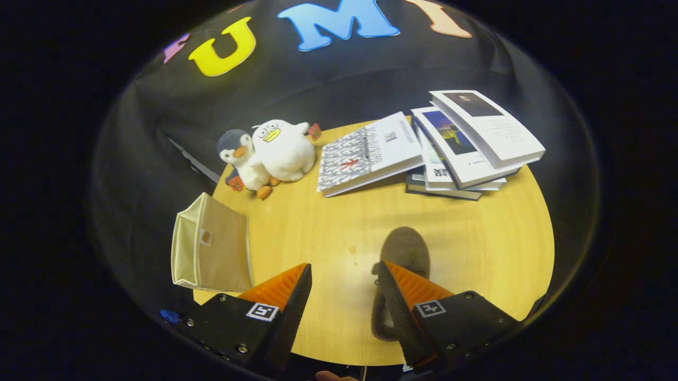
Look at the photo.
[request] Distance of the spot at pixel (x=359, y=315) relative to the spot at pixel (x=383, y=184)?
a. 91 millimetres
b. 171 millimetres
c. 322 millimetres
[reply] c
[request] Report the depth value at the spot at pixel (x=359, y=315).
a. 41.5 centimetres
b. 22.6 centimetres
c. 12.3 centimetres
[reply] b
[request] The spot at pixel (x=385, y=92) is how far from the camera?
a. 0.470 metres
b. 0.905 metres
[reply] a
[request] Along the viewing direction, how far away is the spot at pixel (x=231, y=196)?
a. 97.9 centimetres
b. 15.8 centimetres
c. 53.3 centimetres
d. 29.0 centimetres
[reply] c
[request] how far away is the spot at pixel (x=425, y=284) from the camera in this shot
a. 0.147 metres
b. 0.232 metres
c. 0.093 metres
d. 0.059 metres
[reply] c
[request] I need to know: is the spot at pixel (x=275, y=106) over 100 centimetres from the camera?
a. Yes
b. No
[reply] b
